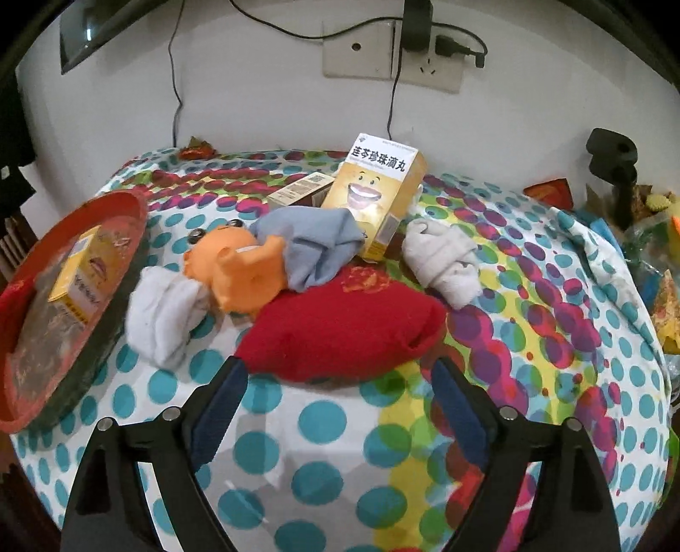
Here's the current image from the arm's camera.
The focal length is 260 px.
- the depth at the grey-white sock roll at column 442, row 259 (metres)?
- Somewhere near 0.161m.
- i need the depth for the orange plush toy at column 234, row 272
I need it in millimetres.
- Roughly 129mm from the viewpoint.
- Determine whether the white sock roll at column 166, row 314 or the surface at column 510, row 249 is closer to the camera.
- The white sock roll at column 166, row 314 is the nearer one.
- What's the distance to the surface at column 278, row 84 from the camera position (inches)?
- 10.6in or so.
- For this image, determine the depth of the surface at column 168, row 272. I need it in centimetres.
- Its depth is about 13.3cm.
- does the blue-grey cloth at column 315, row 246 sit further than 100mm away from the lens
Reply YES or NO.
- YES
